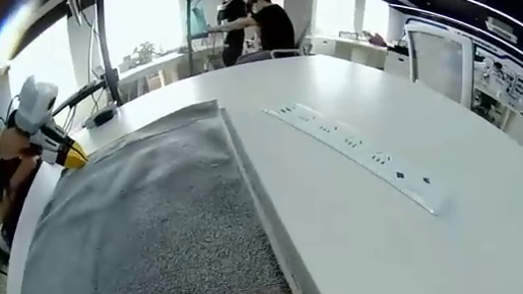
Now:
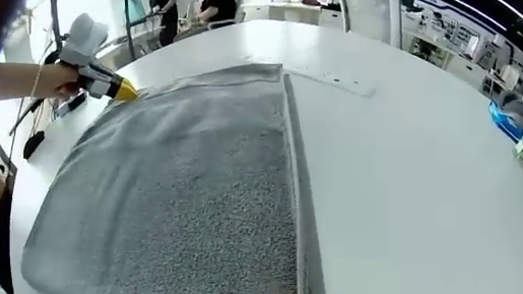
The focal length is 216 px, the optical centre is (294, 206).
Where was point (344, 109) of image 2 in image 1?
[399, 246]
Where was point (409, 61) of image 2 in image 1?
[483, 132]
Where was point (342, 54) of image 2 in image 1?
[411, 119]
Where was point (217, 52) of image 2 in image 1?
[257, 93]
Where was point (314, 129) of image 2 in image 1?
out of view
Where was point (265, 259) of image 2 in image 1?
moved
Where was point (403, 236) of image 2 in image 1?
out of view
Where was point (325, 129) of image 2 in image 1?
out of view
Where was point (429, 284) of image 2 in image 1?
out of view
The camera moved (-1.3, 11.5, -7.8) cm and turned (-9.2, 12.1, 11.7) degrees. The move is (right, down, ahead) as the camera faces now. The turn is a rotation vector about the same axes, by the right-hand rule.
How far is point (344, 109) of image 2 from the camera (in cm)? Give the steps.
In image 1: (399, 246)
Lens distortion: too large to triangulate
Depth ≈ 24.7 cm
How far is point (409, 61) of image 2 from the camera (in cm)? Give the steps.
In image 1: (483, 132)
Lens distortion: too large to triangulate
Depth ≈ 48.2 cm
